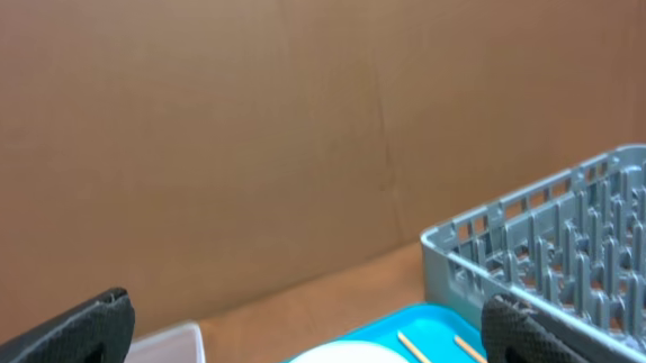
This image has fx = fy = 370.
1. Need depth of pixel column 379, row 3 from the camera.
23.5 inches
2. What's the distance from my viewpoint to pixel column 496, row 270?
23.2 inches
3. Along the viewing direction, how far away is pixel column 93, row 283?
23.0 inches
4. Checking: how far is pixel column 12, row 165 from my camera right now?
20.0 inches
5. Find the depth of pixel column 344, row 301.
23.8 inches
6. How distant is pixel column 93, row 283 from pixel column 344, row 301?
16.3 inches
